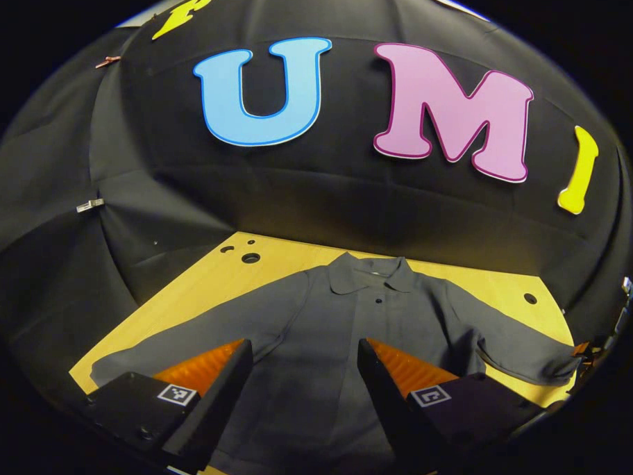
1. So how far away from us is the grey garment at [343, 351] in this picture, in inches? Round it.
approximately 13 in
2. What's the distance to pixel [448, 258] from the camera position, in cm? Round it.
approximately 53 cm
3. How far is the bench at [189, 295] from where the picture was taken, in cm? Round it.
approximately 43 cm
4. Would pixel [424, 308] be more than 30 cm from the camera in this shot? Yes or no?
yes
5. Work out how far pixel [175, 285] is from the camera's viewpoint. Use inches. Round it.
approximately 18 in
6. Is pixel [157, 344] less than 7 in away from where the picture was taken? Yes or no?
no
